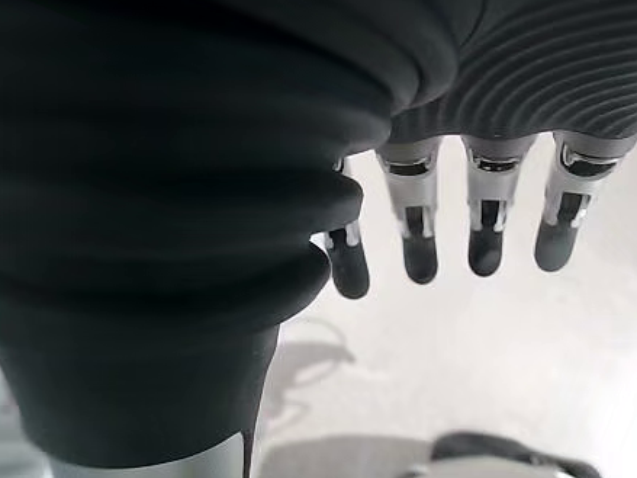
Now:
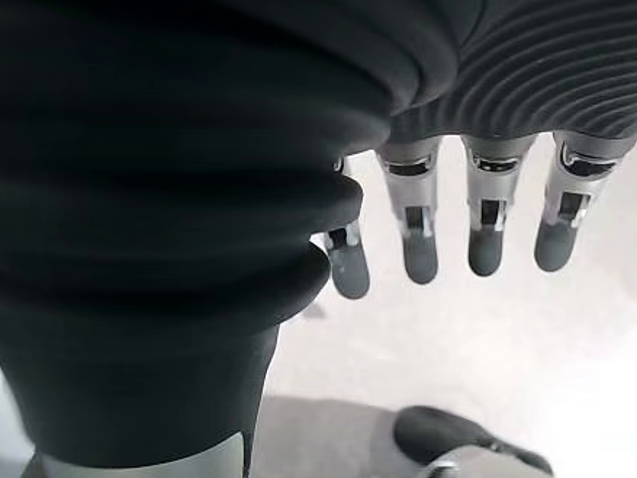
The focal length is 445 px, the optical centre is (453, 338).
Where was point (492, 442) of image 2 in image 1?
[531, 456]
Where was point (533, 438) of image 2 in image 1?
[578, 446]
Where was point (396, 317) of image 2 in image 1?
[412, 348]
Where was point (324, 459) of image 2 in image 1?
out of view
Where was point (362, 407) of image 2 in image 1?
[393, 445]
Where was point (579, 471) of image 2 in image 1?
[628, 473]
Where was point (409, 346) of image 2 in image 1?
[430, 375]
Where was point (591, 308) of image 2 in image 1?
[606, 303]
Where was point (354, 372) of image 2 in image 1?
[380, 411]
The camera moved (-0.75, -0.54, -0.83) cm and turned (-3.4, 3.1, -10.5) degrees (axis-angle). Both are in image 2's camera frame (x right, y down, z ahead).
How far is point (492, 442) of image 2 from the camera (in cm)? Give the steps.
Match in image 1: (531, 456)
Lens distortion: small
Without the rotation = (531, 456) rotated by (3.4, -3.1, 10.5) degrees = (486, 437)
Parallax in x = 486 − 492 = -6 px, too small to triangulate
Estimated depth ≈ 49.9 cm
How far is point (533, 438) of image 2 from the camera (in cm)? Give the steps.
Match in image 1: (578, 446)
Lens distortion: small
Without the rotation = (578, 446) rotated by (3.4, -3.1, 10.5) degrees = (532, 436)
Parallax in y = 436 − 438 = -2 px, too small to triangulate
Estimated depth ≈ 50.9 cm
